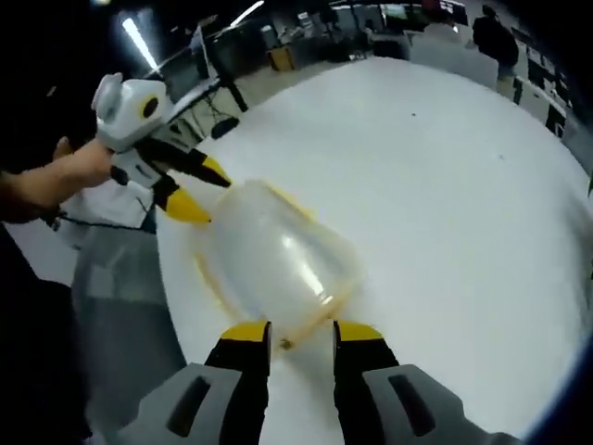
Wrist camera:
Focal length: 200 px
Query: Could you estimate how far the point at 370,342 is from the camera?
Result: About 81mm.
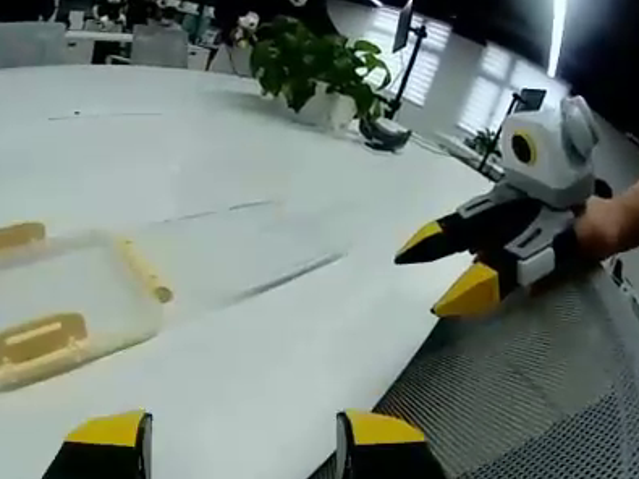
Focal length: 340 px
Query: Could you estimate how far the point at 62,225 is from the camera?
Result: About 227mm.
